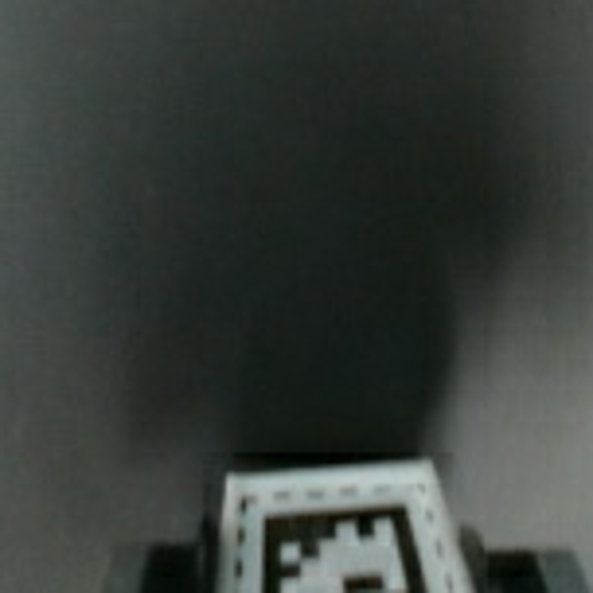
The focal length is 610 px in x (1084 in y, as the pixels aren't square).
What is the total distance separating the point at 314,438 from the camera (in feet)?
0.310

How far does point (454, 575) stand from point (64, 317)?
0.185 feet

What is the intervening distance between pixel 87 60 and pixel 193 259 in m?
0.021

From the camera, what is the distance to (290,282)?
3.53 inches

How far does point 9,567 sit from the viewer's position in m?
0.095

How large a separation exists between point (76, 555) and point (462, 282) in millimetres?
63

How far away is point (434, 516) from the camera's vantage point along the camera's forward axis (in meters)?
0.079

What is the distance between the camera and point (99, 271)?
0.286 feet

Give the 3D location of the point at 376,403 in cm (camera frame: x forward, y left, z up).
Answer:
(9.4, -1.2, -0.9)

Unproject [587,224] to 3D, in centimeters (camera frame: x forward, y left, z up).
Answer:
(9.2, -4.3, 0.6)

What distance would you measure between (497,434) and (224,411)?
0.043m

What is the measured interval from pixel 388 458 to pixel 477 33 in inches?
1.50

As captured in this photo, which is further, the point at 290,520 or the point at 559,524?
the point at 559,524

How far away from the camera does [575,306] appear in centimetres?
9.4

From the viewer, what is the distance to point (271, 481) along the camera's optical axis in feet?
0.288

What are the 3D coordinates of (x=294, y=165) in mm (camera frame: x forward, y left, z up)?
(87, 0, 10)

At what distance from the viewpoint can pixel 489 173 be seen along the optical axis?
0.089 m

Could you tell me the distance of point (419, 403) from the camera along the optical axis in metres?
0.095
